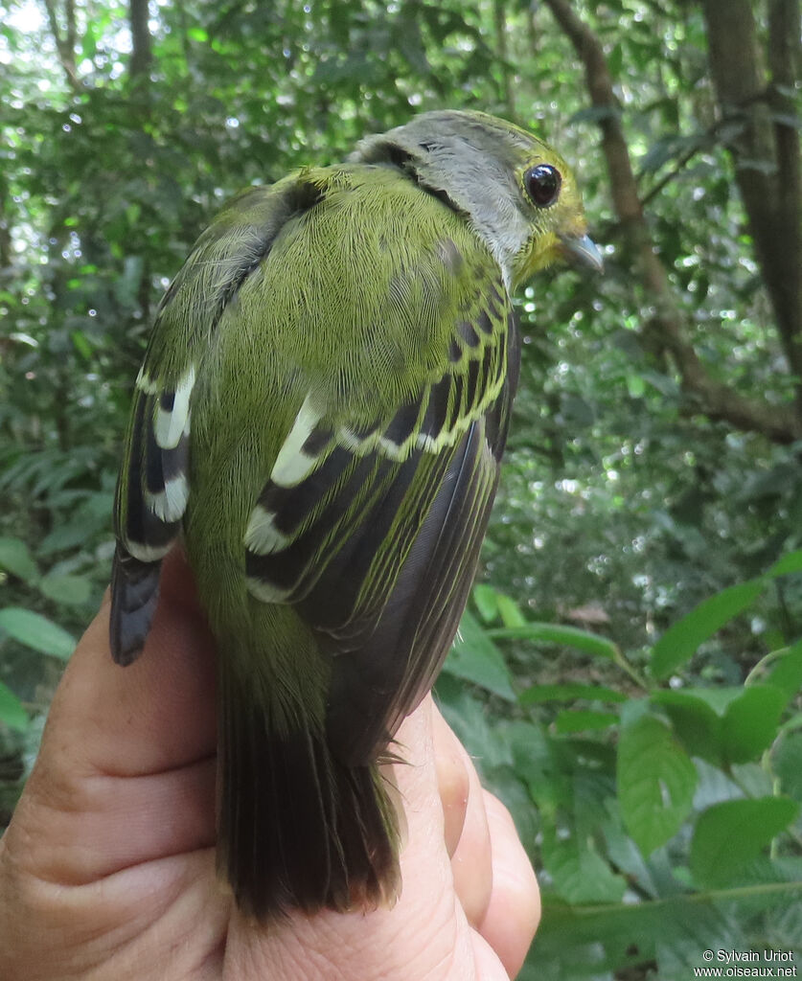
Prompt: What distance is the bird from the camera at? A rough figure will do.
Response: Roughly 14 cm.

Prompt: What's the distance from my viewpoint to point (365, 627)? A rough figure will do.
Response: Roughly 14 cm from the viewpoint.

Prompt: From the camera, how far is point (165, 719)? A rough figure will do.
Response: Depth: 16 cm.

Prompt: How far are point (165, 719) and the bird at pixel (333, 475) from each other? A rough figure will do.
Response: Approximately 5 cm.

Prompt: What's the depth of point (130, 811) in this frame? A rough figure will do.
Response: Its depth is about 16 cm.

